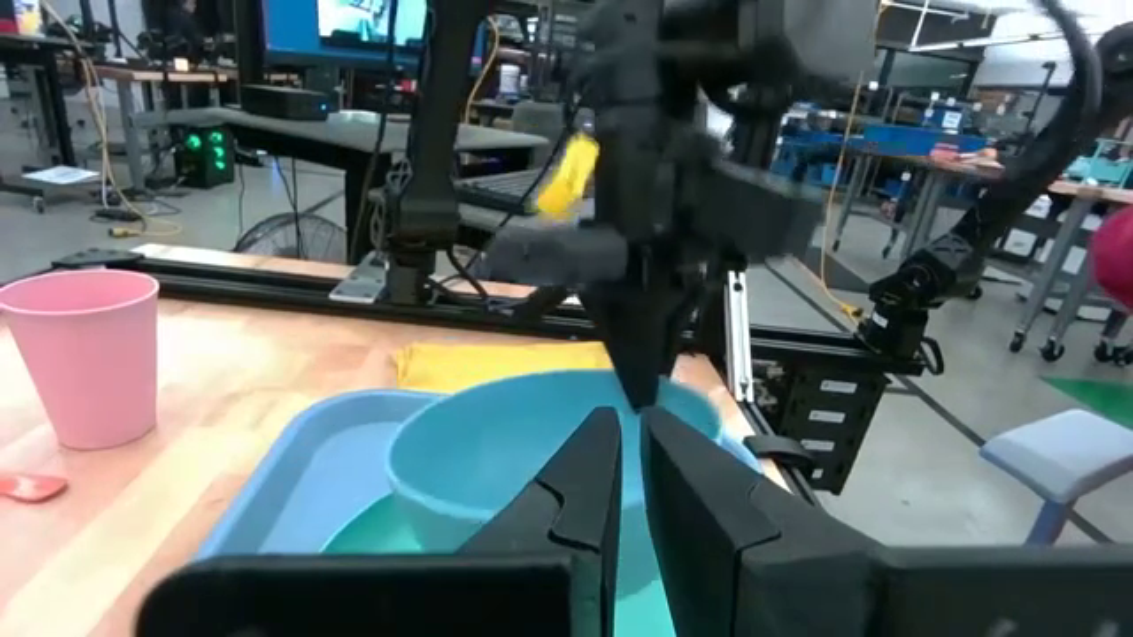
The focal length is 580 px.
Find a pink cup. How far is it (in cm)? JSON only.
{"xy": [80, 315], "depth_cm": 34.7}
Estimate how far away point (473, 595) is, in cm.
3.6
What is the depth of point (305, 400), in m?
0.482
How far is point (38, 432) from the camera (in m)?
0.398
